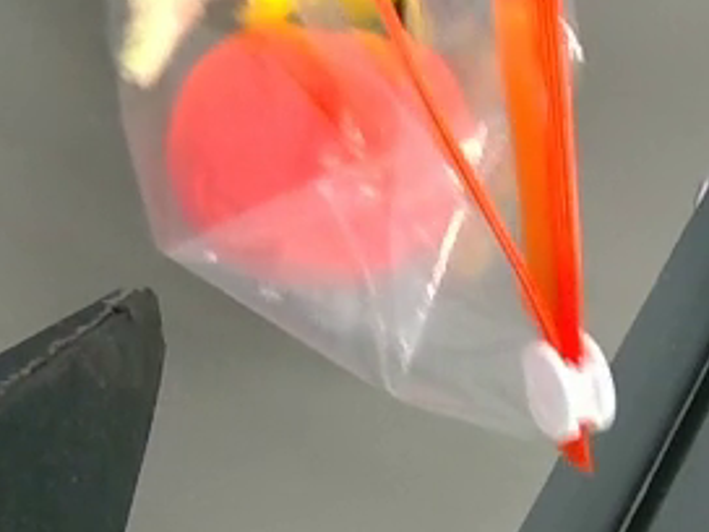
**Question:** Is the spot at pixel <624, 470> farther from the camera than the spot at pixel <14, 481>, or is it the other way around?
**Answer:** The spot at pixel <624, 470>.

